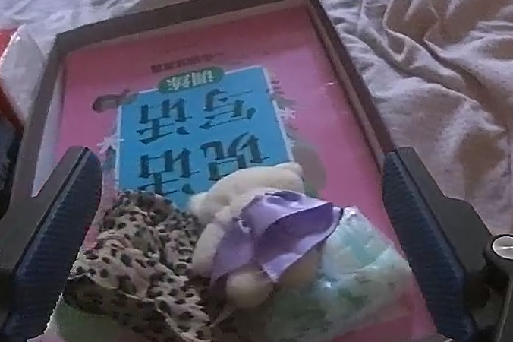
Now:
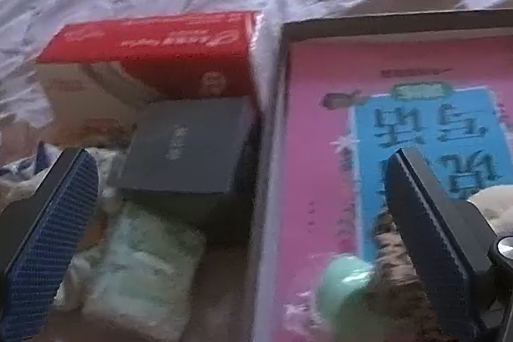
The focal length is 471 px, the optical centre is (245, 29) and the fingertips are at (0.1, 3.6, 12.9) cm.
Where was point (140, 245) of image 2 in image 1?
out of view
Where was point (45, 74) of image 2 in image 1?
out of view
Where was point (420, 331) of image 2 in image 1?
[133, 328]
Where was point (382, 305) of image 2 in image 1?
[73, 302]
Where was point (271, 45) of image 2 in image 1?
[32, 58]
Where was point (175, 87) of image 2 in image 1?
out of view
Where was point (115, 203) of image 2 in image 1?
out of view
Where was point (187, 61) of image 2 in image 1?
out of view
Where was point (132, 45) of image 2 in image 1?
out of view
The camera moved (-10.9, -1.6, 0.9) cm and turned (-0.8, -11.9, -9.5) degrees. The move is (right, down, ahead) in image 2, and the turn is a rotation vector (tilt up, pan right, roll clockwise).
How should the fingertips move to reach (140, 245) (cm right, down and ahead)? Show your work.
Same point in image 1: out of view, so can't triangulate
Estimated depth ≈ 23.8 cm
Right of the camera ≈ -5.9 cm
Down from the camera ≈ 12.0 cm
From the fingertips = (right, down, depth) - fingertips = (-5.9, 12.0, 23.8) - (0.1, 3.6, 12.9) = (-6.0, 8.4, 10.9) cm
If I closed now, would that point be between the fingertips? no
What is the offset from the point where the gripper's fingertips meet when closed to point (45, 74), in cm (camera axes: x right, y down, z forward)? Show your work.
Same point in image 1: out of view, so can't triangulate
Estimated depth ≈ 33.7 cm
Right of the camera ≈ -15.4 cm
Down from the camera ≈ 3.5 cm
From the fingertips = (right, down, depth) - fingertips = (-15.4, 3.5, 33.7) - (0.1, 3.6, 12.9) = (-15.5, -0.1, 20.8) cm
If I closed now, would that point be between the fingertips? no
